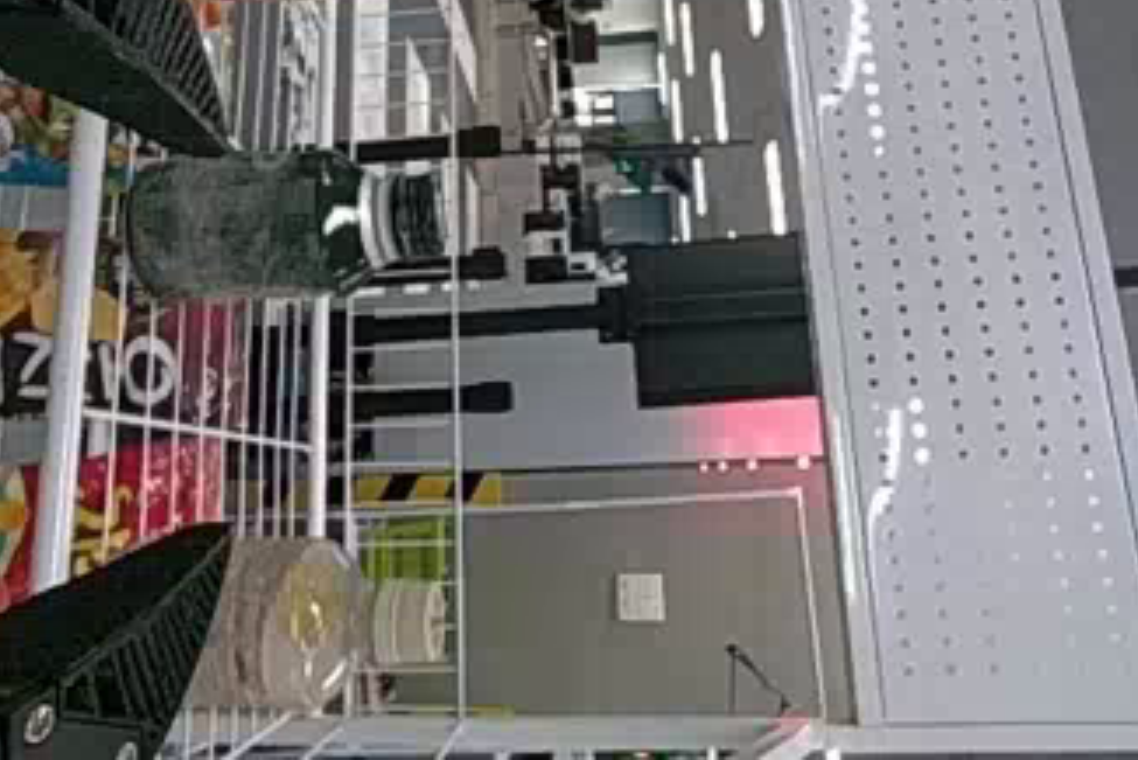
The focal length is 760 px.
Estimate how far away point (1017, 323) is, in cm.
49.2
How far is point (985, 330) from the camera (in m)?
0.49
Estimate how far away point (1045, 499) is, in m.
0.47
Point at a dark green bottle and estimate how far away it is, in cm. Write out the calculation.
Location: (236, 225)
Opposite edges: (127, 229), (441, 217)
Apparent size = sqrt((441 - 127)**2 + (229 - 217)**2) = 314 px
Actual size ~ 13.3 cm
Depth = focal length * actual size / apparent size = 760 * 13.3 / 314 = 32.2 cm
